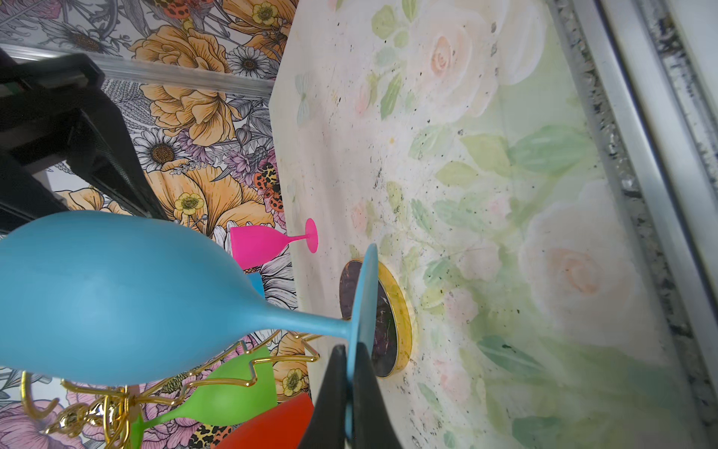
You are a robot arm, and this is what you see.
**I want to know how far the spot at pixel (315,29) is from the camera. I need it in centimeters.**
47.0 centimeters or so.

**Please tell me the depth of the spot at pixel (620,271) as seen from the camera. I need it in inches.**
Roughly 5.8 inches from the viewpoint.

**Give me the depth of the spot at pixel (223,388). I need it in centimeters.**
Somewhere near 33.1 centimeters.

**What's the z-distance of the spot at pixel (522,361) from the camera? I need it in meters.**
Depth: 0.199 meters.

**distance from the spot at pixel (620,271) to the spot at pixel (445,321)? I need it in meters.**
Somewhere around 0.149 meters.

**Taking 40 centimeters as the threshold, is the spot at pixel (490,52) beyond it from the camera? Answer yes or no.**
No.

